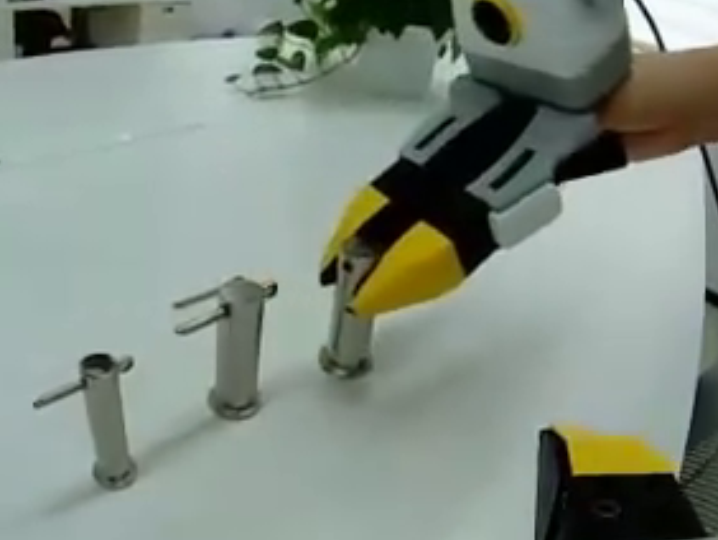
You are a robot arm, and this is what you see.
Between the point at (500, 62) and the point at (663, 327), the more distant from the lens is the point at (663, 327).
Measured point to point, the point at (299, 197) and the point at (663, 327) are 32.7 centimeters apart.
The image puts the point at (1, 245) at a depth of 31.3 centimeters.
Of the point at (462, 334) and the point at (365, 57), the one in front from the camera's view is the point at (462, 334).
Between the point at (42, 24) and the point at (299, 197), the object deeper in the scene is the point at (42, 24).
